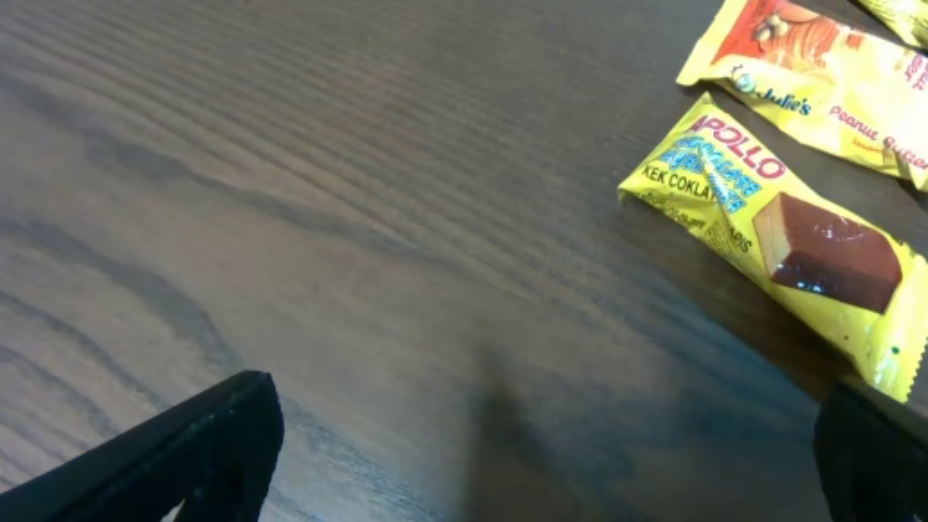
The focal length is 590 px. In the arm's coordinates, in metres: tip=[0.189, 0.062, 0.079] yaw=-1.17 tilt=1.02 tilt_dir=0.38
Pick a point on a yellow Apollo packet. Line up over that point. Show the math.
Yellow Apollo packet: at (835, 269)
Going straight down, the gripper lands at: (530, 478)
Error right in the image: about 0.094 m
Error up in the image: about 0.057 m
Image right, in the arm's axes = (cos(yaw), sin(yaw)) = (cos(-1.17), sin(-1.17)) = (0.390, -0.921)
Image up, in the arm's axes = (-sin(yaw), cos(yaw)) = (0.921, 0.390)
Move = error right * image right + error up * image up = 0.094 * (0.390, -0.921) + 0.057 * (0.921, 0.390) = (0.089, -0.064) m
Target = tip + move = (0.189, 0.062) + (0.089, -0.064) = (0.278, -0.002) m
Length of the move = sqrt(0.089^2 + (-0.064)^2) = 0.110 m
Lined up before moving (within 0.02 m)? 0.110 >= 0.02, so no
